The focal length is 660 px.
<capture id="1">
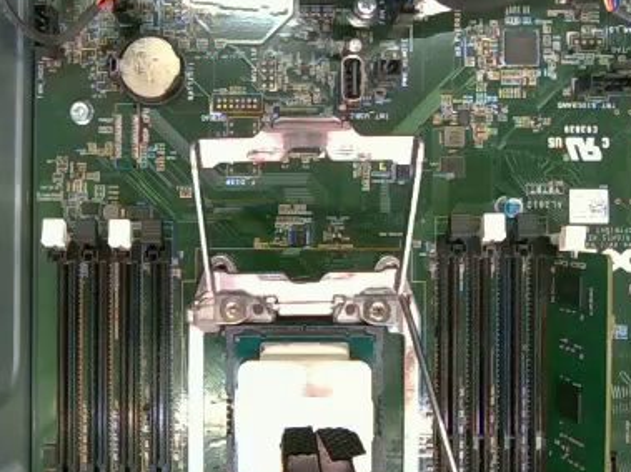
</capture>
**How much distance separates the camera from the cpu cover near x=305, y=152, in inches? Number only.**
8.5

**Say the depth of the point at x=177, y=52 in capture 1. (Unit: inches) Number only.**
8.4

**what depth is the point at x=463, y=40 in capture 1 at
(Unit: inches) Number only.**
8.7

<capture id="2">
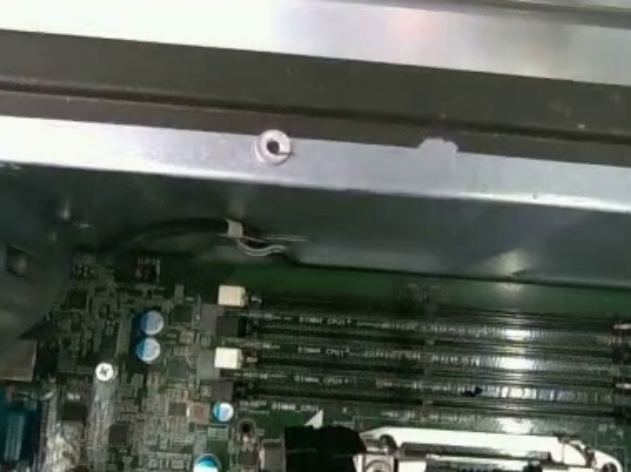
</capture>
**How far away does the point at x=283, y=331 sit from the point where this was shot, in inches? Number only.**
9.1

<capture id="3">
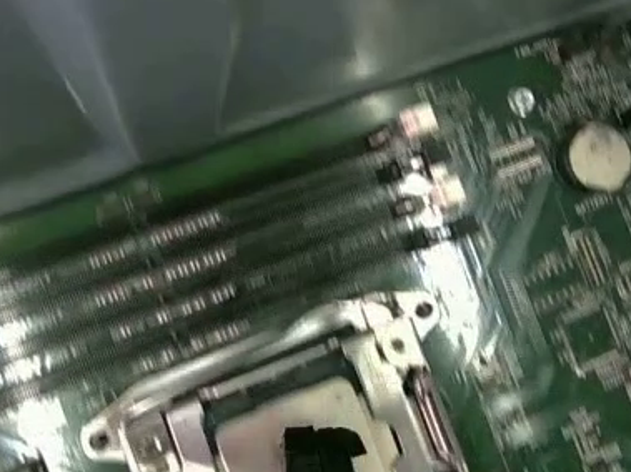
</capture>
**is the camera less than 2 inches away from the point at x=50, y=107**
No.

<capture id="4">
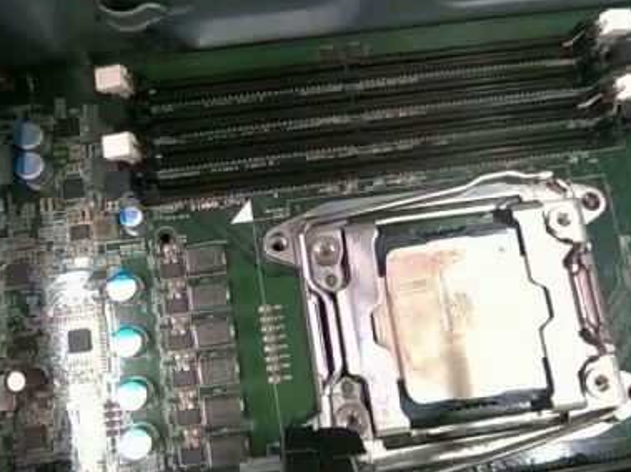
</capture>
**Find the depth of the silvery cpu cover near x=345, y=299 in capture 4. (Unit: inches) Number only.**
7.3

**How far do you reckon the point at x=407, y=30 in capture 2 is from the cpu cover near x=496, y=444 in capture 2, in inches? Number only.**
6.7

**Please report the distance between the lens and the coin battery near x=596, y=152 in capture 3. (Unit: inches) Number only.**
7.8

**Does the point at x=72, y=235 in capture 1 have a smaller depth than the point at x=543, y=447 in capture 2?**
Yes.

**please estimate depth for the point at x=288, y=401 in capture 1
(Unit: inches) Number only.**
8.4

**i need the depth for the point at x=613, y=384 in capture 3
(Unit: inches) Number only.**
7.9

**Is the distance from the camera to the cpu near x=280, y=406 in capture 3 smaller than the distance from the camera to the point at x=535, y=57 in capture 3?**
Yes.

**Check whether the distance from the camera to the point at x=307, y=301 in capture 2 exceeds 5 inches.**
Yes.

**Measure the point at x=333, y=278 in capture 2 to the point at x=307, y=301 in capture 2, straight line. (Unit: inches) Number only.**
0.5

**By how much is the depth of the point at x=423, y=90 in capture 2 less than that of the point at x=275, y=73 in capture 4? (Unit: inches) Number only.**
4.2

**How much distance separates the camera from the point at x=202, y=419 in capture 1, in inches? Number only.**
8.6

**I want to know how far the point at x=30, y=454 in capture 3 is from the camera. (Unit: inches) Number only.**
6.6

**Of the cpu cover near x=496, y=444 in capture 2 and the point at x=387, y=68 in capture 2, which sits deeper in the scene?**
cpu cover near x=496, y=444 in capture 2

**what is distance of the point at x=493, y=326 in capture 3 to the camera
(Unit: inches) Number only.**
7.6

